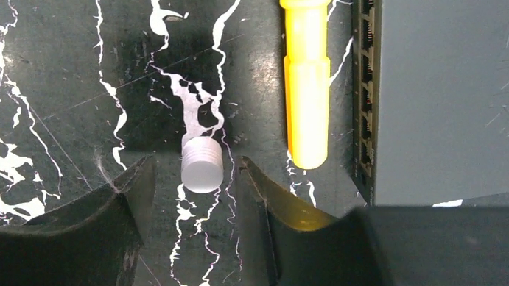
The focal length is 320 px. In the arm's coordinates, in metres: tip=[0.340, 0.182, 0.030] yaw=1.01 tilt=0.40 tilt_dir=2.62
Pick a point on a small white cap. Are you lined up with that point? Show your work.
Small white cap: at (202, 151)
Going straight down, the gripper lands at: (193, 162)
Gap right in the picture ≈ 0.004 m
Gap up in the picture ≈ 0.004 m
Picture right, in the arm's axes = (cos(yaw), sin(yaw)) = (cos(1.01), sin(1.01)) = (0.532, 0.847)
Picture up, in the arm's axes = (-sin(yaw), cos(yaw)) = (-0.847, 0.532)
Move = gap right × picture right + gap up × picture up = 0.004 × (0.532, 0.847) + 0.004 × (-0.847, 0.532) = (-0.001, 0.006) m
Goal = tip + move = (0.340, 0.182) + (-0.001, 0.006) = (0.339, 0.188) m
Distance to move = √((-0.001)² + 0.006²) = 0.006 m
Lined up (within 0.02 m)? 0.006 < 0.02, so yes
